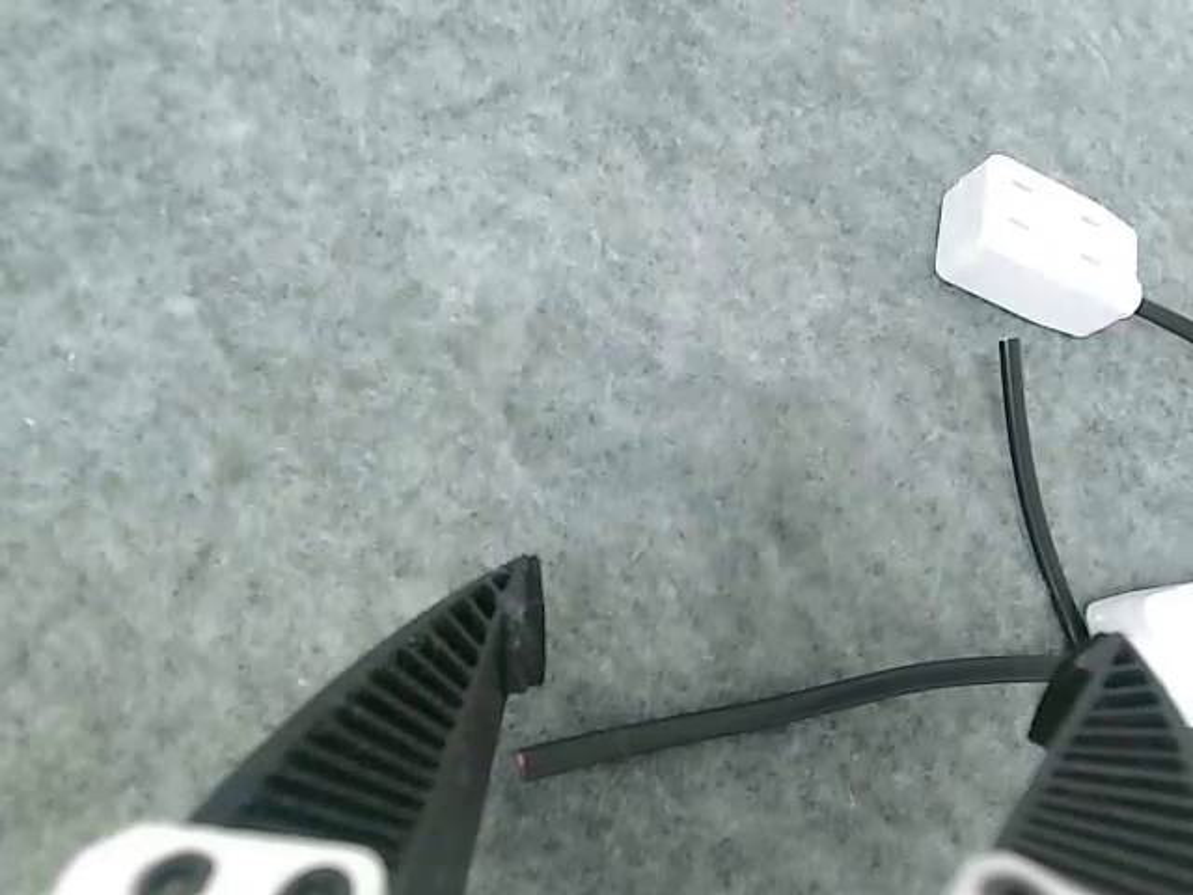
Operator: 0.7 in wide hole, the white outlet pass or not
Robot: nope
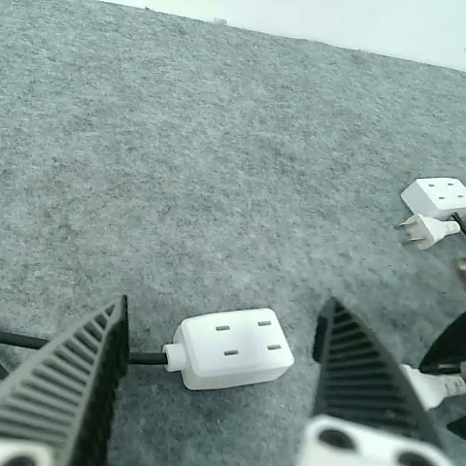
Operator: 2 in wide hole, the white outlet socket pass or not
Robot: yep
